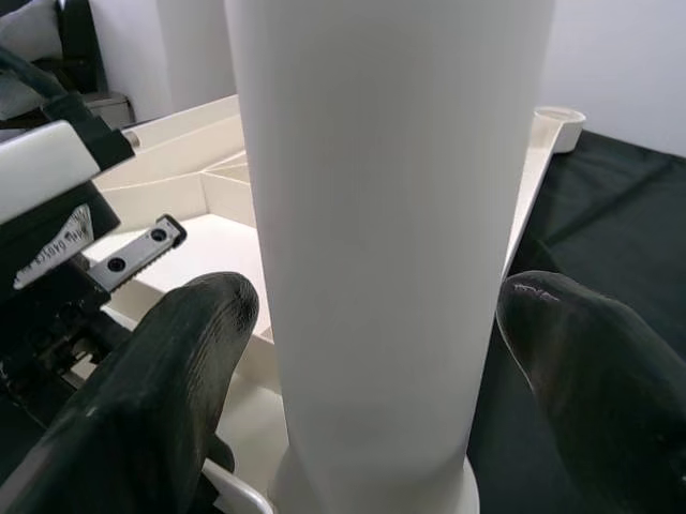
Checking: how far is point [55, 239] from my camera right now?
around 10.4 cm
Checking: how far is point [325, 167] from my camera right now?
around 5.9 cm
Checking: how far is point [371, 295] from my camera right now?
around 6.6 cm
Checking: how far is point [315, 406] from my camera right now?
around 8.2 cm
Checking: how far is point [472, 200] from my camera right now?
around 6.4 cm
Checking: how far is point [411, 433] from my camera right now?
around 8.1 cm
